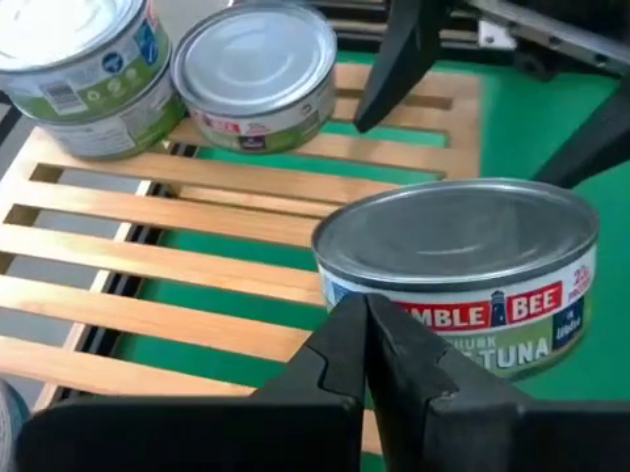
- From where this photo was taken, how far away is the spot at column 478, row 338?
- Roughly 109 mm.
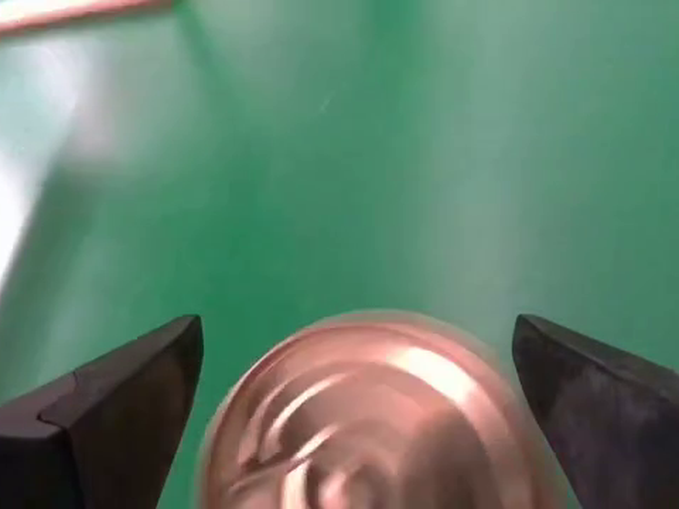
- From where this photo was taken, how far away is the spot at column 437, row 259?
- Roughly 169 mm.
